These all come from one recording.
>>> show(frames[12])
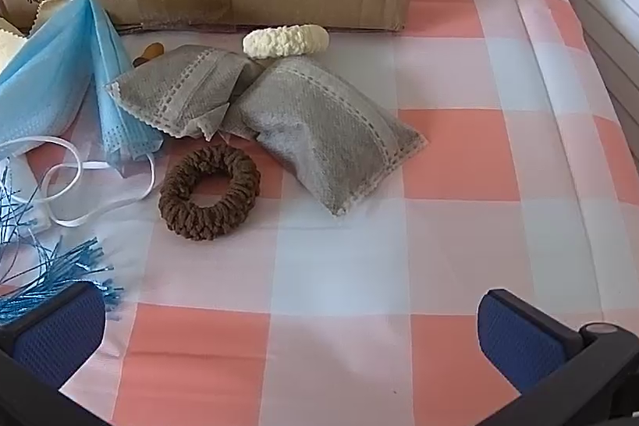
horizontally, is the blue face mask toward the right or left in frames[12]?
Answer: left
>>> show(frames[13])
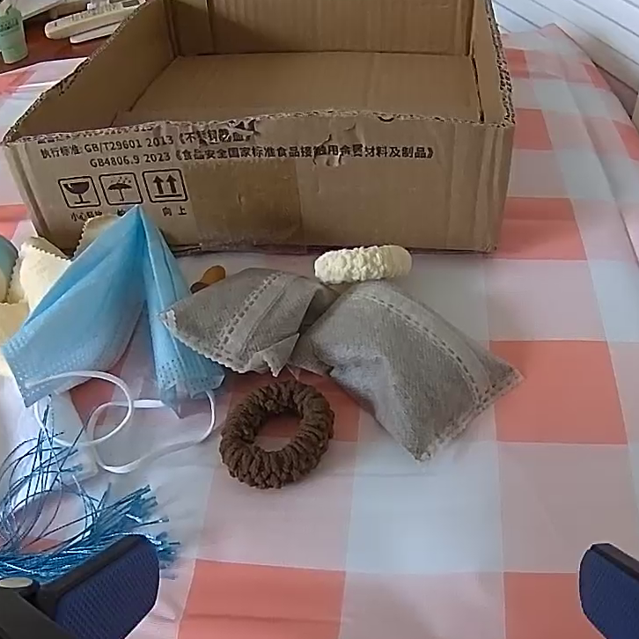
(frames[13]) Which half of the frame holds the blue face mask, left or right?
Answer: left
